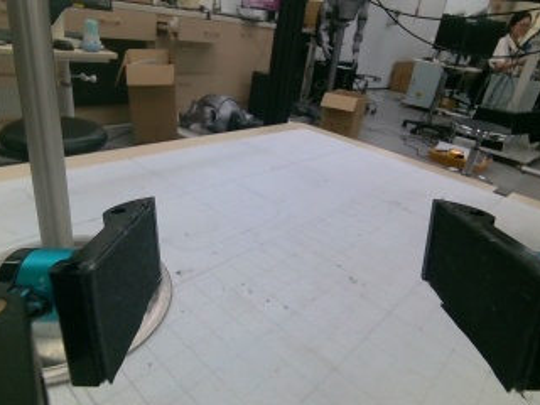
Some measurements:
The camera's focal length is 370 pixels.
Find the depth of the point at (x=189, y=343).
0.229 m.
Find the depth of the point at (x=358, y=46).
3.567 m.
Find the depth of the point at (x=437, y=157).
2.763 m.
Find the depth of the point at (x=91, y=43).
1.446 m.
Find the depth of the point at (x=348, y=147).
0.695 m.
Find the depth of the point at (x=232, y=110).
2.494 m.
